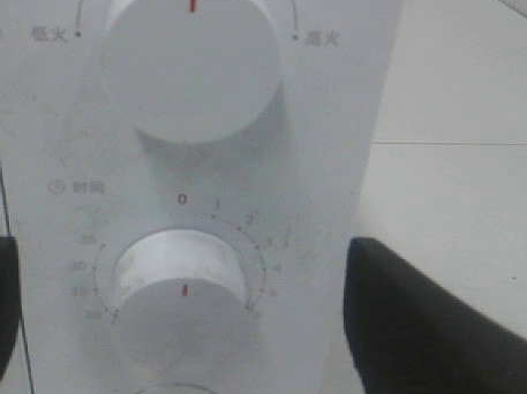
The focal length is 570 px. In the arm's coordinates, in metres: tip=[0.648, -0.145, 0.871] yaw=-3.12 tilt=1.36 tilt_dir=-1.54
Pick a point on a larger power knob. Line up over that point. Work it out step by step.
Larger power knob: pixel (190, 58)
Going straight down, the gripper lands: below the picture
Offset right in the picture ~ 0.001 m
Offset up in the picture ~ 0.023 m
Picture right, in the arm's axes = (cos(yaw), sin(yaw)) = (cos(-3.12), sin(-3.12)) = (-1.000, -0.022)
Picture up, in the arm's axes = (-sin(yaw), cos(yaw)) = (0.022, -1.000)
Move = offset right * picture right + offset up * picture up = 0.001 * (-1.000, -0.022) + 0.023 * (0.022, -1.000) = (0.000, -0.023) m
Target = tip + move = (0.648, -0.145) + (0.000, -0.023) = (0.648, -0.168) m
Length of the move = sqrt(0.000**2 + (-0.023)**2) = 0.023 m
Lined up before the move (within 0.02 m)? 0.023 >= 0.02, so no
